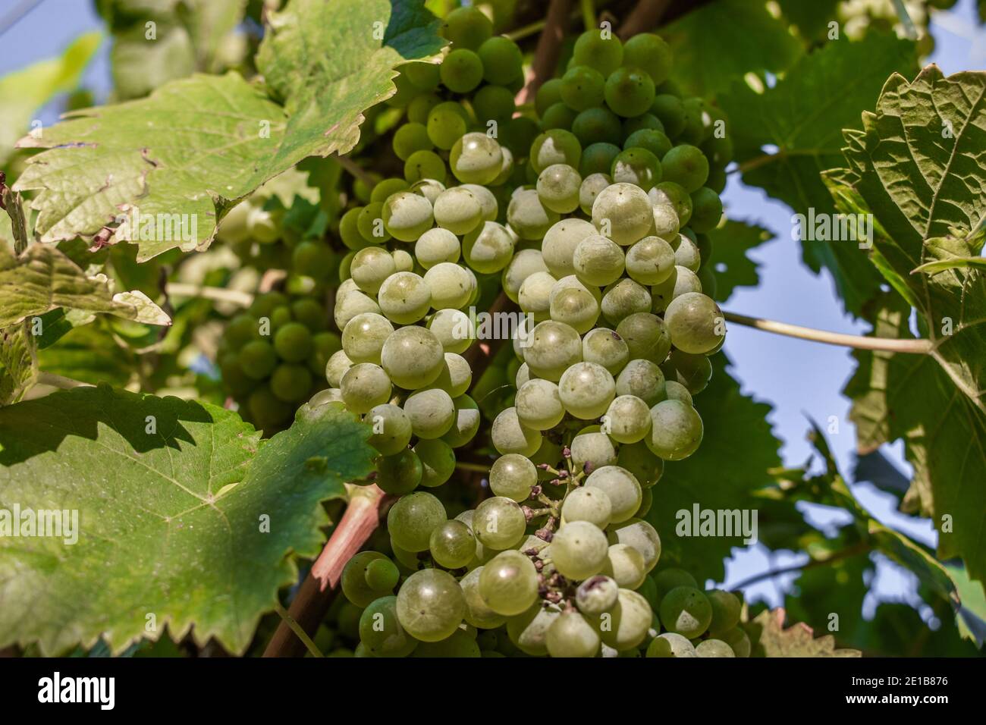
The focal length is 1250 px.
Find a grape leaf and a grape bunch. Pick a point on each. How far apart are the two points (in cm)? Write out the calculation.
Grape leaf: at (814, 141), depth ≈ 40.1 cm
Grape bunch: at (569, 359), depth ≈ 28.6 cm
Difference in the image plane ≈ 11.1 cm
Depth difference = 40.1 - 28.6 = 11.5 cm
Total distance = √(difference in the image plane² + depth difference²) = √(11.1² + 11.5²) = 16.0 cm
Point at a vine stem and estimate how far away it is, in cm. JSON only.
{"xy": [833, 335], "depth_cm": 34.3}
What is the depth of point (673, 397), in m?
0.289
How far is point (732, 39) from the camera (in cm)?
46.9
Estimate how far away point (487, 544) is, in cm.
27.2
